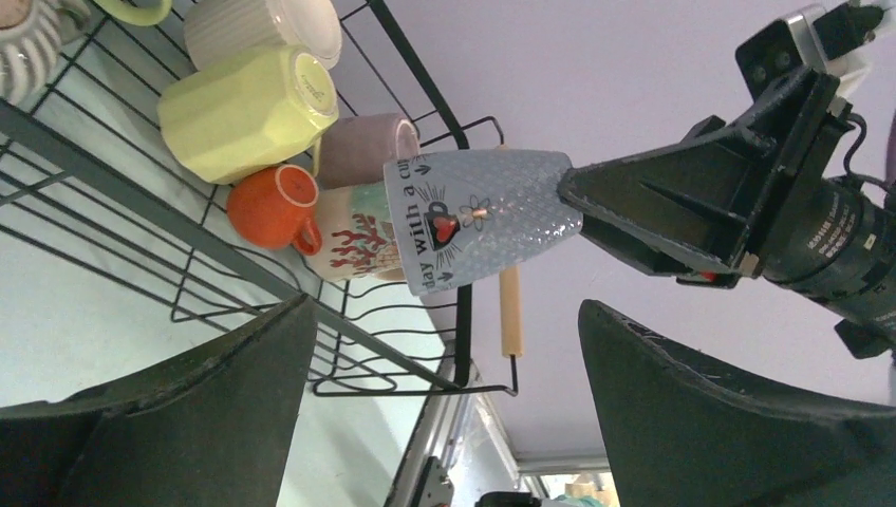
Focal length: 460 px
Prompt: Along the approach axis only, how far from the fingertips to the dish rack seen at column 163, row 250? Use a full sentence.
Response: In the gripper's forward direction, the gap from the tips to the dish rack seen at column 163, row 250 measures 13 cm.

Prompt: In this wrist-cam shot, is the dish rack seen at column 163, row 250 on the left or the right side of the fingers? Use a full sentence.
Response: Relative to the end effector, the dish rack seen at column 163, row 250 falls on the left.

